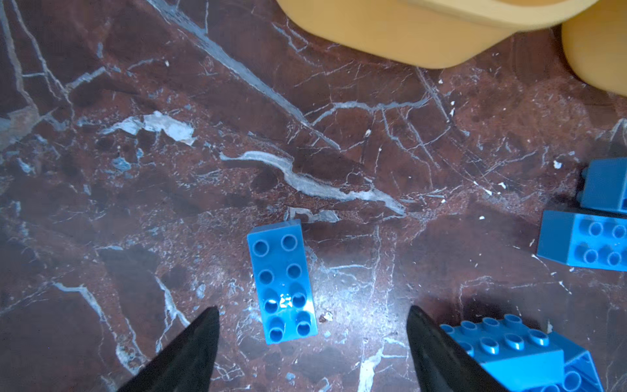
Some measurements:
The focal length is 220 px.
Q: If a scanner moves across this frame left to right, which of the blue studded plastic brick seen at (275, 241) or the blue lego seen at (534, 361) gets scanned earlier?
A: the blue studded plastic brick
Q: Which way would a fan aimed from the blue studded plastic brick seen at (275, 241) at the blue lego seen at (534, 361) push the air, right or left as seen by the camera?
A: right
